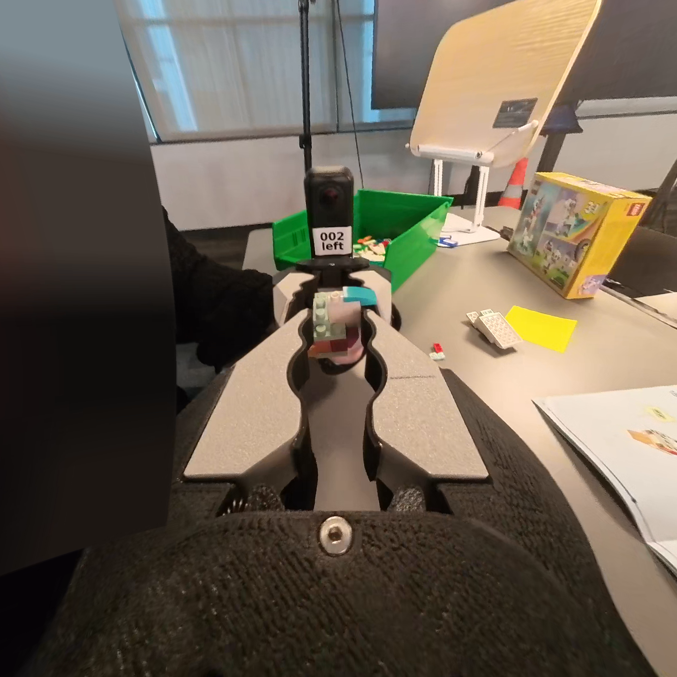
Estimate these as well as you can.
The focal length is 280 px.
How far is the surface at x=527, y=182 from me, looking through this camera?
274.4 cm
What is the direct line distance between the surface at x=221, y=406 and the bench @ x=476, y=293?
46.8 cm
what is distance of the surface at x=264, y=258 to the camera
61.1 cm
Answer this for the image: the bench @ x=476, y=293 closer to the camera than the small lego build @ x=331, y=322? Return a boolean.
false
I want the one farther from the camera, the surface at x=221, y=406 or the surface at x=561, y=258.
the surface at x=561, y=258
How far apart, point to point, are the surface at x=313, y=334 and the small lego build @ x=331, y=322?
1.1 cm
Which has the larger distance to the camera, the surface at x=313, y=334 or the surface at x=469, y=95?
the surface at x=469, y=95
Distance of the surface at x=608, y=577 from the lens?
17.9 cm
